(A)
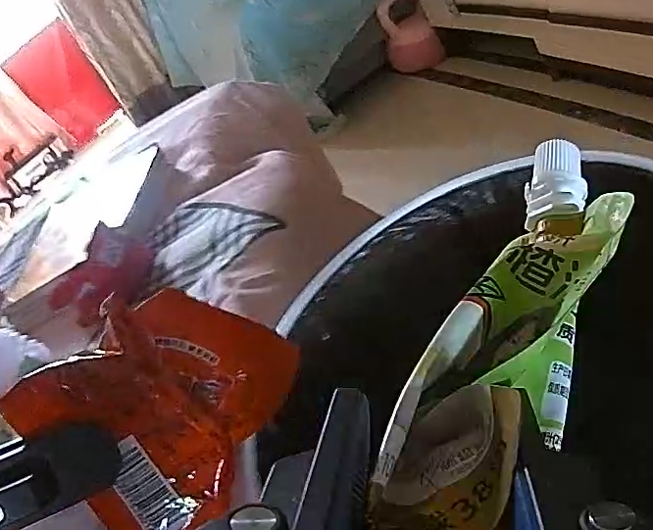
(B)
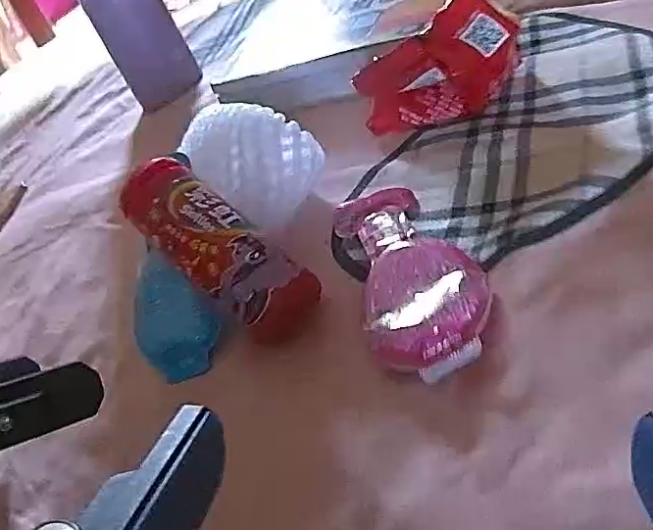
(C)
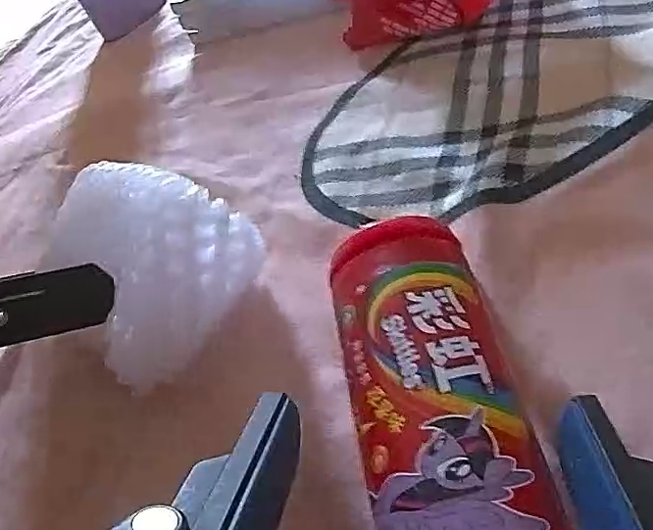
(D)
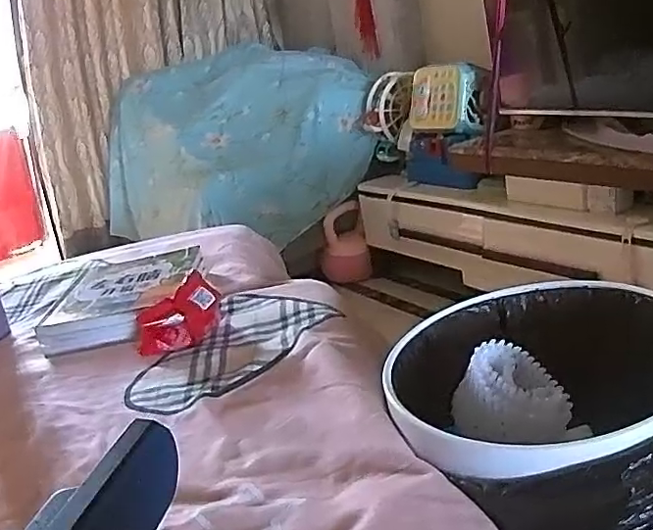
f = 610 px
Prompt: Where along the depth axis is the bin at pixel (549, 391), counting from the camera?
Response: 324mm.

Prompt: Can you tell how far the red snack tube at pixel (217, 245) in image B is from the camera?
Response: 213mm.

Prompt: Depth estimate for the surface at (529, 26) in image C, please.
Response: 189mm.

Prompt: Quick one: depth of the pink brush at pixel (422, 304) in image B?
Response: 177mm.

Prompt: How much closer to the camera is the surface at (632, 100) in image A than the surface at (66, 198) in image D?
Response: 1165mm.

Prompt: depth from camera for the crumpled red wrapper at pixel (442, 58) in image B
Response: 235mm.

